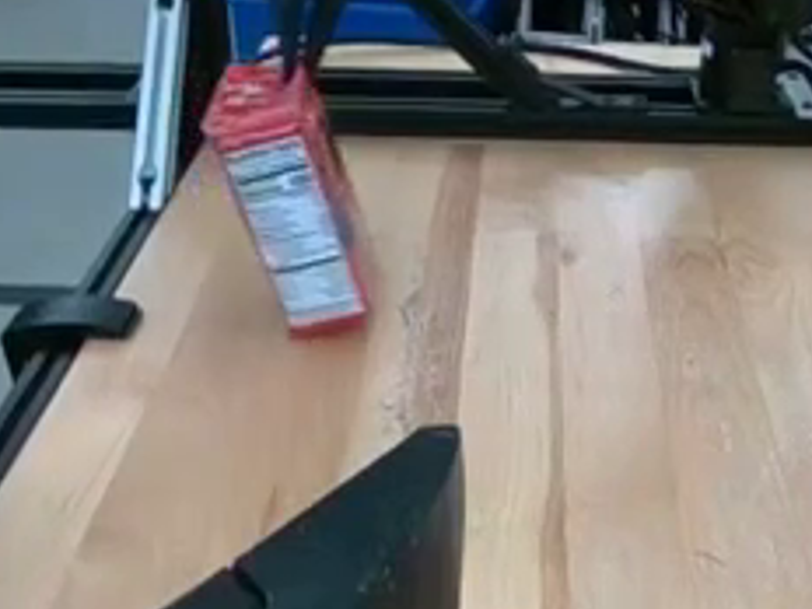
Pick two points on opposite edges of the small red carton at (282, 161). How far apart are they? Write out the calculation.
Real size ~ 13.5 cm
Edge pixels: (242, 66), (353, 326)
Size in pixels = sqrt((353 - 242)**2 + (326 - 66)**2) = 283 px
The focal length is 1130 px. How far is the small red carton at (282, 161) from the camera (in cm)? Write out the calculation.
Distance = focal length * real size / size in pixels = 1130 * 13.5 / 283 = 53.9 cm
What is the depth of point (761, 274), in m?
0.62
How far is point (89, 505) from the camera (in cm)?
45.3
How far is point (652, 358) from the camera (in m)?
0.55
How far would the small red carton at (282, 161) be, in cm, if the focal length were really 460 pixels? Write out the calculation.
Distance = focal length * real size / size in pixels = 460 * 13.5 / 283 = 21.9 cm
